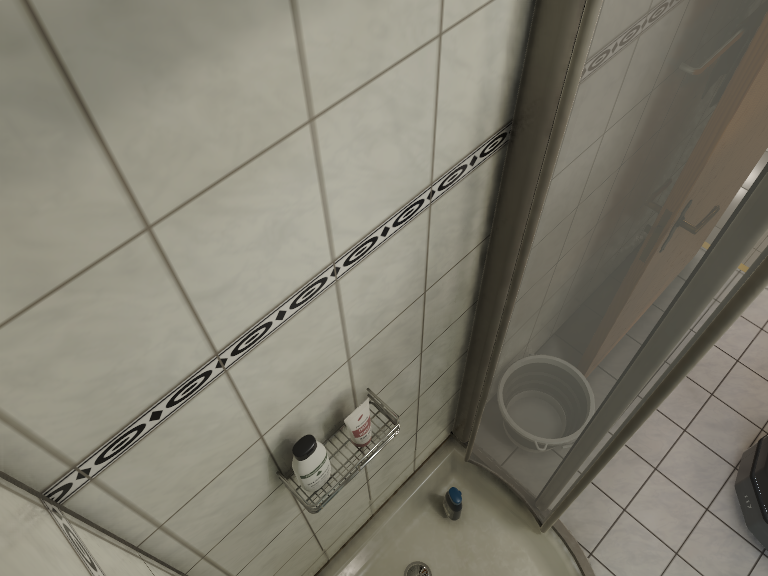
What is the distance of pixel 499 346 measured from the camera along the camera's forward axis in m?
1.41

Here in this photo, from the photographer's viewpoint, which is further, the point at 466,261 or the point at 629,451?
the point at 629,451

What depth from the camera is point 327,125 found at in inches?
26.17

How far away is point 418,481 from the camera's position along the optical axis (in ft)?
6.90

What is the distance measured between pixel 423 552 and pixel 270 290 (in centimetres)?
155.0

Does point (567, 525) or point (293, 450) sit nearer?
point (293, 450)

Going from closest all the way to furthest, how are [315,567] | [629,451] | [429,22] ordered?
[429,22] < [315,567] < [629,451]

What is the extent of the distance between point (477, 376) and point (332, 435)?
0.57m

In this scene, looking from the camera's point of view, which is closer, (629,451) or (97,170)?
(97,170)

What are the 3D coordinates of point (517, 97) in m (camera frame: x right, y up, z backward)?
(0.206, 0.294, -0.949)

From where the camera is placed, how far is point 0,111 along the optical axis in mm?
408

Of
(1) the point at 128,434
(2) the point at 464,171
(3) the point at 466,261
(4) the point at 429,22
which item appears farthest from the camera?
(3) the point at 466,261

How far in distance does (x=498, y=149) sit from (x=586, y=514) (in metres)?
1.57

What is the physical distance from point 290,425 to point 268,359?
24.6 cm

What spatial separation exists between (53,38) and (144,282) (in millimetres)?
255

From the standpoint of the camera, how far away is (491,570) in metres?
2.00

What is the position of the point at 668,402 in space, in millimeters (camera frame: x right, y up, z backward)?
(1082, -435, -2339)

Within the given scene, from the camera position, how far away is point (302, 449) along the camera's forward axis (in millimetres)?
1041

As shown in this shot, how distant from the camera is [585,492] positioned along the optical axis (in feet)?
7.09

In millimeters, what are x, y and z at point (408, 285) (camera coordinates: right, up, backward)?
(44, 4, -1095)

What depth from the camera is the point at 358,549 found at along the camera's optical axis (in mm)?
1990

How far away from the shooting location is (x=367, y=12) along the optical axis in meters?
0.61

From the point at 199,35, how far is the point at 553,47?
20.94 inches
